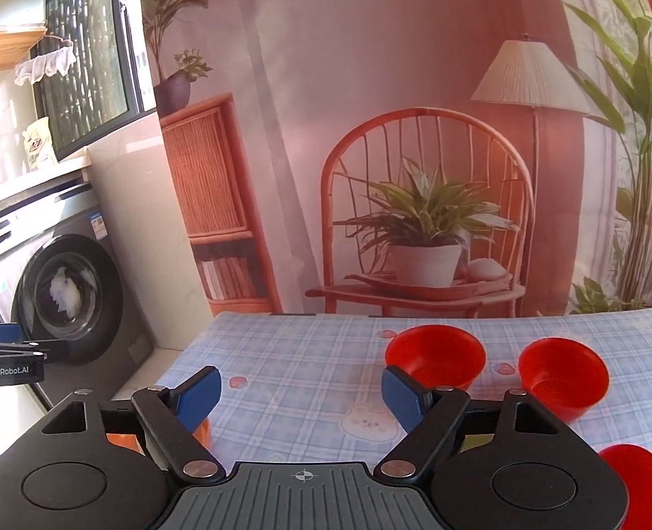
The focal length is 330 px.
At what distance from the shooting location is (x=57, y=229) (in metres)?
0.938

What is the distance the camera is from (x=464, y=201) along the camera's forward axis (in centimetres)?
57.6

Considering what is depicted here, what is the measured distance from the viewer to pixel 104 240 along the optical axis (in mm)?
1190

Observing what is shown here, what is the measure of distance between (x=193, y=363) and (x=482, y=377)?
42.3 centimetres

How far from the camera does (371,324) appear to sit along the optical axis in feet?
1.729

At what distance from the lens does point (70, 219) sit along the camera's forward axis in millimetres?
1008

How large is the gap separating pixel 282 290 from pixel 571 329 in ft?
1.954

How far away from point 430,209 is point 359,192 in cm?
13.8

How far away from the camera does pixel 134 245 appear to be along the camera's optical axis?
123.9cm

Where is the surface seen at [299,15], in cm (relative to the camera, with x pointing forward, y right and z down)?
(49.3, -4.0, -46.4)

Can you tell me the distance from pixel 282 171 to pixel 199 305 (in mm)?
839

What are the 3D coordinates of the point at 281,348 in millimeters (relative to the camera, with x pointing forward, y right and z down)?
(495, -67, 127)

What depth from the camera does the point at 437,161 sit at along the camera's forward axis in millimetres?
558

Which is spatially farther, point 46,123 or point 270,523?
point 46,123

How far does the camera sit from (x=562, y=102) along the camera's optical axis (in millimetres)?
442

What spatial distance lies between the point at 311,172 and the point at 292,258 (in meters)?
0.192

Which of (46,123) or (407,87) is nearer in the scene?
(407,87)

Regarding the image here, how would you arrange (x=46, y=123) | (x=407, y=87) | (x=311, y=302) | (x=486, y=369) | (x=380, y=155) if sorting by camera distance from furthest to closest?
(x=46, y=123)
(x=311, y=302)
(x=380, y=155)
(x=407, y=87)
(x=486, y=369)

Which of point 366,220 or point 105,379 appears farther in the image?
point 105,379

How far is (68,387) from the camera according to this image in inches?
36.08

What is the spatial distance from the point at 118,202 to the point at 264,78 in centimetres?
94.5

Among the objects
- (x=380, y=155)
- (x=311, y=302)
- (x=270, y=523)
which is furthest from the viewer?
(x=311, y=302)

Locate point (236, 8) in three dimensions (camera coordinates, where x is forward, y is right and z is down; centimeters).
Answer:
(50.4, -16.4, -51.4)
